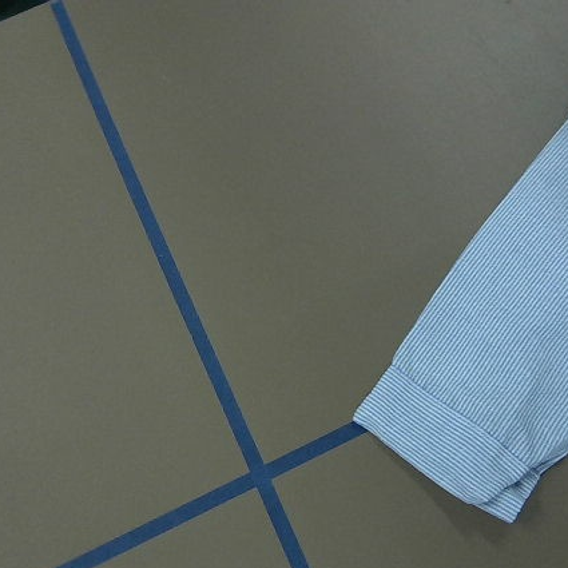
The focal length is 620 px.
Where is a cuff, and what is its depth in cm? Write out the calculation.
Pixel: (429, 435)
Edge pixels: (370, 393), (524, 501)
Span in pixels = √((524 - 370)² + (501 - 393)²) = 188 px
Actual span ≈ 11.4 cm
Distance from the camera = focal length · actual span / span in pixels = 620 · 11.4 / 188 = 37.6 cm
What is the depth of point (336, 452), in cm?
39.6
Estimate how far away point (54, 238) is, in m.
0.435
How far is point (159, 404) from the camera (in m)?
0.405
